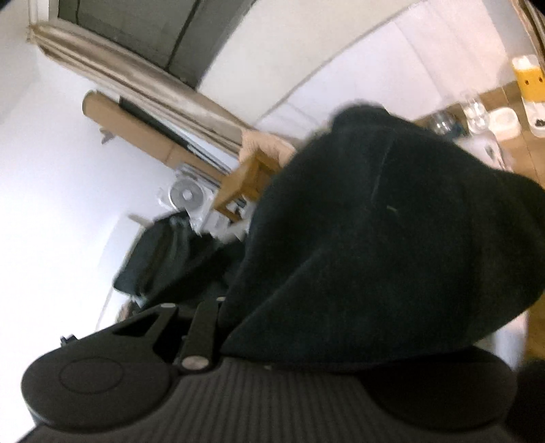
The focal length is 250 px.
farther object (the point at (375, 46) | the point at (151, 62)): the point at (151, 62)
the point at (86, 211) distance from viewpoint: 1.55 m
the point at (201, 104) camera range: 1.19 m
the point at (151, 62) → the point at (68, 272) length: 1.54 m
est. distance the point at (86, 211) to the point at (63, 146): 0.63 m
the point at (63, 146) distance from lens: 1.48 m
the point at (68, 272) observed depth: 1.41 m
